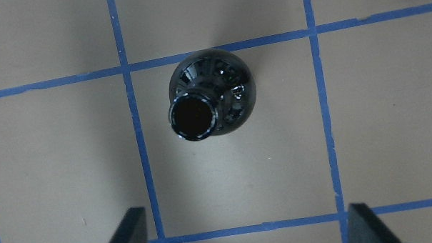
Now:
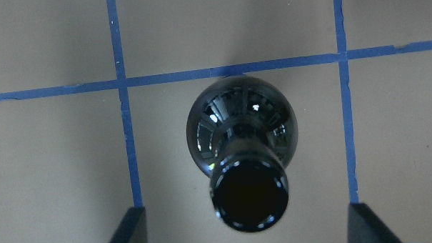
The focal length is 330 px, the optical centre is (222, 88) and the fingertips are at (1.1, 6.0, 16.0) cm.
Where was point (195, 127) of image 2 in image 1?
[174, 90]
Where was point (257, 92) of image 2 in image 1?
[223, 61]
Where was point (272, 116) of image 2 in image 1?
[233, 79]
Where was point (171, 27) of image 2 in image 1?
[163, 18]
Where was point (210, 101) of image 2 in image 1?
[185, 69]
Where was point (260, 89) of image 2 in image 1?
[226, 59]
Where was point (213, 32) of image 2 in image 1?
[198, 19]
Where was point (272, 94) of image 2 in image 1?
[235, 62]
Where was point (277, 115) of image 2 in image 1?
[237, 78]
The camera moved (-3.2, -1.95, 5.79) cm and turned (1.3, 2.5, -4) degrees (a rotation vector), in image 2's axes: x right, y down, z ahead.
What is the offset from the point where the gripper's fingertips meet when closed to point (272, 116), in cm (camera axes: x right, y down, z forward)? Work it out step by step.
Same point in image 1: (233, 79)
Lens distortion: small
Without the rotation = (233, 79) rotated by (-1.3, -2.5, 4) degrees = (219, 87)
Disparity in x = 219 - 272 = -53 px
Pixels from centre = 219 - 222 = -3 px
Depth = (focal length · move right - pixels from centre · move ahead) / disparity = (330 · (-3.2) - (-3) · 5.79) / (-53) = (-1056 - (-17.37)) / (-53) = -1038.63 / (-53) = 19.6 cm
Right of the camera = (x - centre x) · depth / focal length = (272 - 222) · 19.6 / 330 = 3.0 cm
Down from the camera = (y - centre y) · depth / focal length = (116 - 88) · 19.6 / 330 = 1.7 cm
From the fingertips = (right, down, depth) - fingertips = (3.0, 1.7, 19.6) - (1.1, 6.0, 16.0) = (1.9, -4.3, 3.6) cm
Between the fingers? no
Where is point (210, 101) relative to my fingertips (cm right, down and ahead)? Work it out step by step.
Same point in image 1: (185, 69)
Lens distortion: small
Without the rotation = (185, 69) rotated by (-1.3, -2.5, 4) degrees = (172, 73)
Disparity in x = 172 - 210 = -38 px
Pixels from centre = 172 - 222 = -50 px
Depth = (focal length · move right - pixels from centre · move ahead) / disparity = (330 · (-3.2) - (-50) · 5.79) / (-38) = (-1056 - (-289.5)) / (-38) = -766.5 / (-38) = 20.2 cm
Right of the camera = (x - centre x) · depth / focal length = (210 - 222) · 20.2 / 330 = -0.7 cm
Down from the camera = (y - centre y) · depth / focal length = (101 - 88) · 20.2 / 330 = 0.8 cm
From the fingertips = (right, down, depth) - fingertips = (-0.7, 0.8, 20.2) - (1.1, 6.0, 16.0) = (-1.8, -5.2, 4.2) cm
Between the fingers? no
